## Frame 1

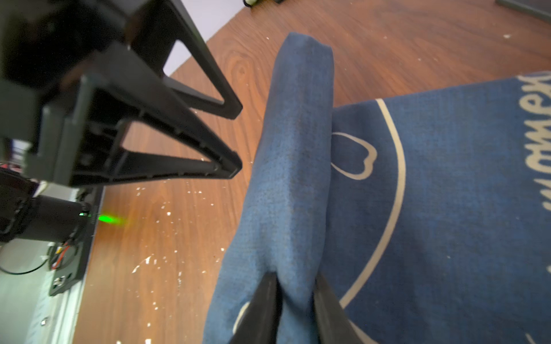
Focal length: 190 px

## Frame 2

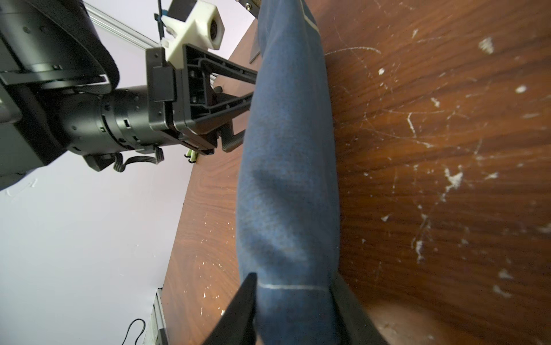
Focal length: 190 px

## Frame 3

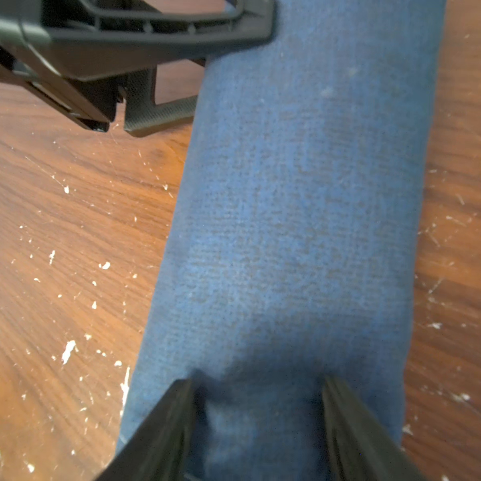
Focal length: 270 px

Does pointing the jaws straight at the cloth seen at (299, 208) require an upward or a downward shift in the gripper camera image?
Up
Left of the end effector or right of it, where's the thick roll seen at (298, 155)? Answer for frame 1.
Right
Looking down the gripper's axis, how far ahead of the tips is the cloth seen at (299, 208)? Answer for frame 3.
Approximately 2.8 centimetres
